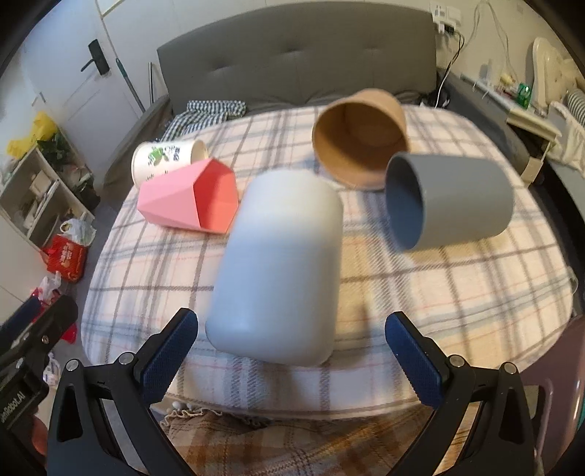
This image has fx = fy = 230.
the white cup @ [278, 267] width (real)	6.3 cm.
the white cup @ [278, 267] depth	10.1 cm.
